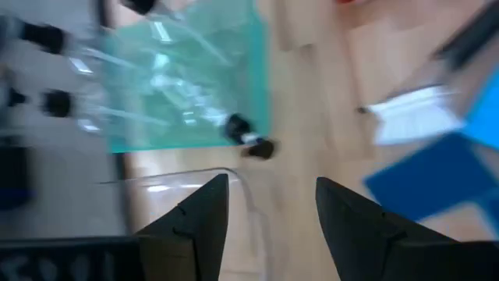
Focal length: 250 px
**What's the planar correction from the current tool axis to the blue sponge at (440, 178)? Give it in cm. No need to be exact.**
It's 18 cm right and 7 cm down in the gripper's frame.

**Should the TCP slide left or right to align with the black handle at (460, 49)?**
The black handle at (460, 49)? right.

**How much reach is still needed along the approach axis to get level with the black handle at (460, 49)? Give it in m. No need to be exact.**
About 0.16 m.

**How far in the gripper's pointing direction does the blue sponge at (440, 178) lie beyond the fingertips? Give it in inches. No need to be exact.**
5 in forward.

